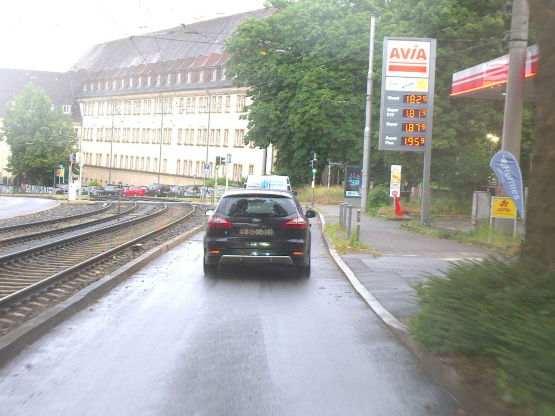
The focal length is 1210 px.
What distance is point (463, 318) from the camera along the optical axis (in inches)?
342

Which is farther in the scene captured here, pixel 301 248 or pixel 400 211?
pixel 400 211

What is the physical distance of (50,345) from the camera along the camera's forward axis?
11.1 m

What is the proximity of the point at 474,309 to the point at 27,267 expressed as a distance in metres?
13.5

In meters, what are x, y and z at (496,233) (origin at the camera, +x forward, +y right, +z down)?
(30.94, 5.60, 0.65)

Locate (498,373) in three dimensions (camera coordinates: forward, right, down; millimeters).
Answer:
(8242, 1498, 1117)

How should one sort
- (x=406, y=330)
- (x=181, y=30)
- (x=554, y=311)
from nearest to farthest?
1. (x=554, y=311)
2. (x=406, y=330)
3. (x=181, y=30)

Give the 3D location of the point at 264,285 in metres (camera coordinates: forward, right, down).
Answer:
(18.23, -0.19, 1.16)

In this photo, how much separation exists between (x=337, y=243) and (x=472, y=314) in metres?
21.9

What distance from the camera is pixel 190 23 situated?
31.9 metres

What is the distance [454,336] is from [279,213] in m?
10.6

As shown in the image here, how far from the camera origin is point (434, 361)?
33.5 ft

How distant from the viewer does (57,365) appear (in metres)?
9.87

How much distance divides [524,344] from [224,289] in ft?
34.0

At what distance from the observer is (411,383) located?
935 centimetres

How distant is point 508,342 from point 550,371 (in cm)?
125

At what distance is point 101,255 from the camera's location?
988 inches

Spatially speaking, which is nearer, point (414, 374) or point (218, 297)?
point (414, 374)

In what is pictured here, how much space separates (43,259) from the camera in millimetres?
22850

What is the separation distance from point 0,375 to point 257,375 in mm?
2011

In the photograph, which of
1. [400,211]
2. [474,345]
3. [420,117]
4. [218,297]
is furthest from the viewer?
[400,211]

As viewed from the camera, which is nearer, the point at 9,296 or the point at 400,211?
the point at 9,296

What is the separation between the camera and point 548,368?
272 inches
